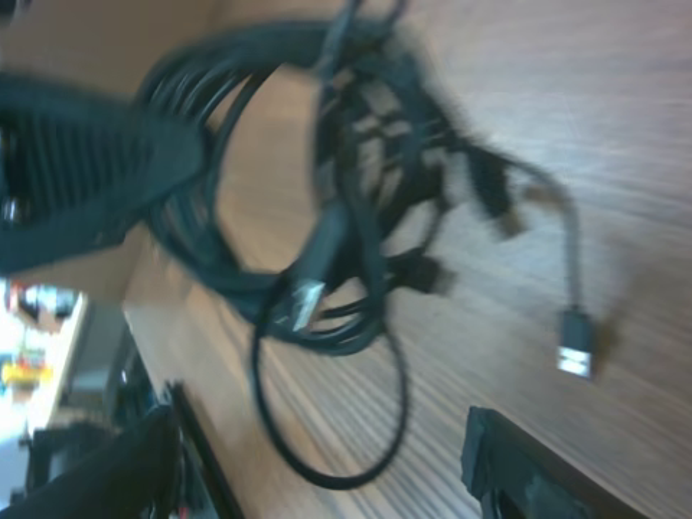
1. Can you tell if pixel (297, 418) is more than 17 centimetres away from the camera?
yes
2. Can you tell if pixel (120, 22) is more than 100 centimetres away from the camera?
no
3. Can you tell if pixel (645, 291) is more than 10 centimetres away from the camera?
yes
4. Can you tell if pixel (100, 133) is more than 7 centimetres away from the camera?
yes
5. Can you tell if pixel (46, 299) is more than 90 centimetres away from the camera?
yes
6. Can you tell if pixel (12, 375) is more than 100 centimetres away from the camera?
yes
